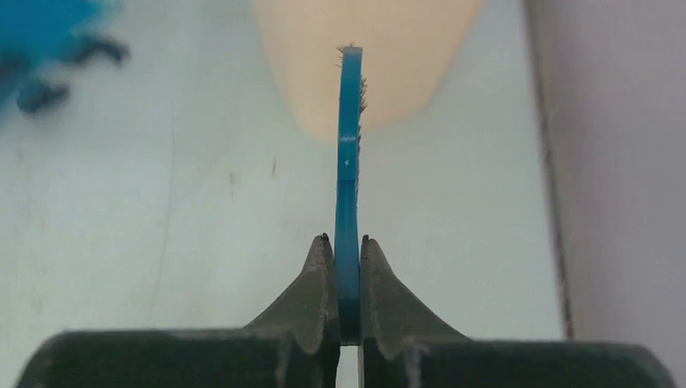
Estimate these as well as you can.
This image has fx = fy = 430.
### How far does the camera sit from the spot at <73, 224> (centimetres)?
Approx. 45.9 centimetres

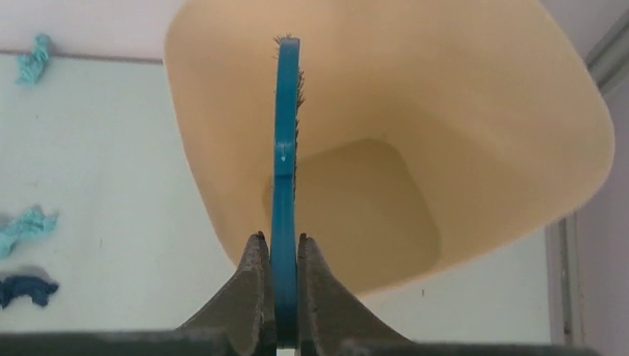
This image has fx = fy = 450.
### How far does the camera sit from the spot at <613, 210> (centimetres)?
Approx. 44.1 centimetres

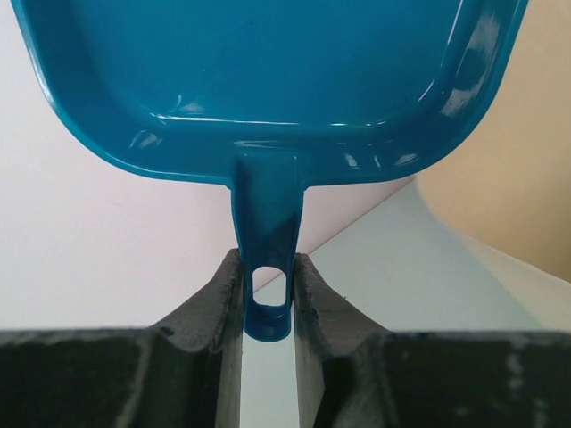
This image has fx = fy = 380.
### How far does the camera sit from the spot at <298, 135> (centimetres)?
Approx. 12.5 centimetres

